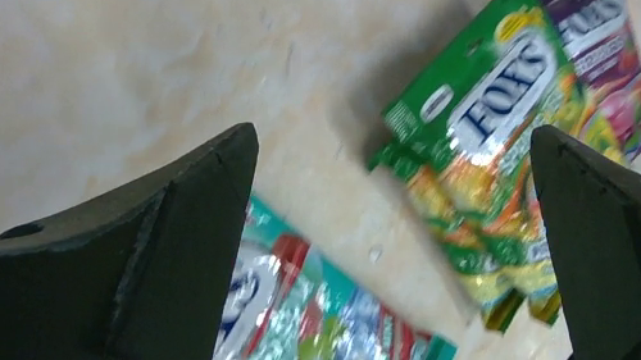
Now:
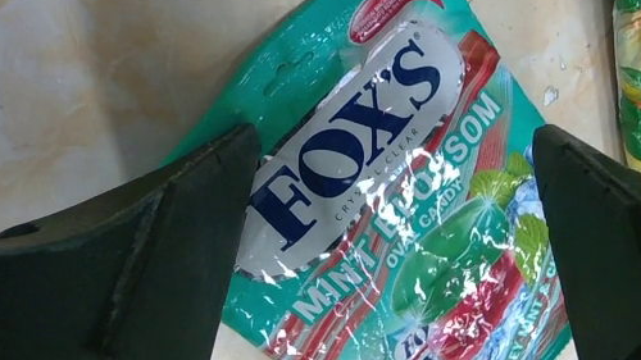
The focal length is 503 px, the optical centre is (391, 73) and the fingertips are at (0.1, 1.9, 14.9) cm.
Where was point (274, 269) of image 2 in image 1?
out of view
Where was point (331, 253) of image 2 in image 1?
out of view
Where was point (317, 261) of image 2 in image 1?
out of view
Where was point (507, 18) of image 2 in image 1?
[317, 215]
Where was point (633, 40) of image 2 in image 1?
[418, 197]
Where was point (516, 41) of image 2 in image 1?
[330, 228]
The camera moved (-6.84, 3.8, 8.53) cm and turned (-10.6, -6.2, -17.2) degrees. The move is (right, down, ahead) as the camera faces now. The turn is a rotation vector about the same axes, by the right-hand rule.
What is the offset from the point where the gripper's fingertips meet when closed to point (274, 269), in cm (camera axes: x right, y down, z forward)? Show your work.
Same point in image 1: out of view, so can't triangulate
Estimated depth ≈ 14.9 cm
Right of the camera = (x - centre x) * depth / focal length = (274 - 391) * 14.9 / 503 = -3.5 cm
Down from the camera = (y - centre y) * depth / focal length = (269 - 73) * 14.9 / 503 = 5.8 cm
From the fingertips = (right, down, depth) - fingertips = (-3.5, 5.8, 14.9) - (0.1, 1.9, 14.9) = (-3.6, 3.9, 0.0) cm
Between the fingers? no
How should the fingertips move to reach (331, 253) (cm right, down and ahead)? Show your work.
Same point in image 1: out of view, so can't triangulate
Estimated depth ≈ 15.4 cm
Right of the camera = (x - centre x) * depth / focal length = (331 - 391) * 15.4 / 503 = -1.8 cm
Down from the camera = (y - centre y) * depth / focal length = (253 - 73) * 15.4 / 503 = 5.5 cm
From the fingertips = (right, down, depth) - fingertips = (-1.8, 5.5, 15.4) - (0.1, 1.9, 14.9) = (-1.9, 3.6, 0.5) cm
Between the fingers? no
